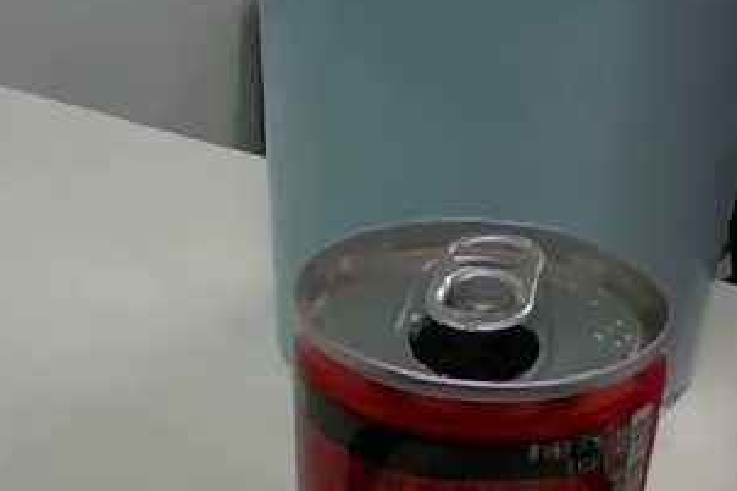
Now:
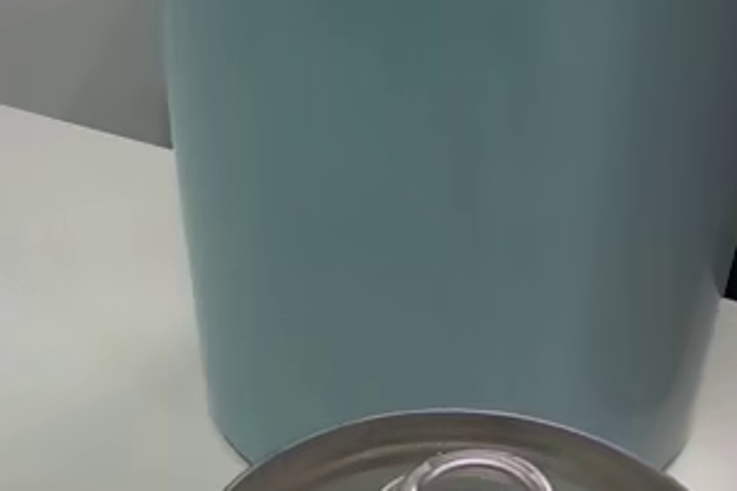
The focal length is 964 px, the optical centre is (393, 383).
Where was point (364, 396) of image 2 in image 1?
hidden
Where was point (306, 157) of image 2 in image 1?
[377, 113]
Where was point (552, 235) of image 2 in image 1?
[570, 183]
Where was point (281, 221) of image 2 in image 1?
[354, 167]
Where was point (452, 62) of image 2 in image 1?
[495, 35]
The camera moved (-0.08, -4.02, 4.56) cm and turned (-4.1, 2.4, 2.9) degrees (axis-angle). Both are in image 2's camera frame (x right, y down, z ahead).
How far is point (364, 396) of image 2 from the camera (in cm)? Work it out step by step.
Same point in image 1: hidden, so can't triangulate
Depth by eye ~ 22.4 cm
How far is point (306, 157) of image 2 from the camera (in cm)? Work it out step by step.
Same point in image 1: (377, 113)
Lens distortion: small
Without the rotation = (377, 113) rotated by (4.1, -2.4, -2.9) degrees = (320, 39)
Parallax in y = 39 - 157 = -118 px
Pixels from centre = 39 - 383 = -344 px
Depth = (focal length * move down - pixels from centre * move ahead) / parallax = (964 * (-4.02) - (-344) * 4.56) / (-118) = (-3875.28 - (-1568.64)) / (-118) = -2306.64 / (-118) = 19.5 cm
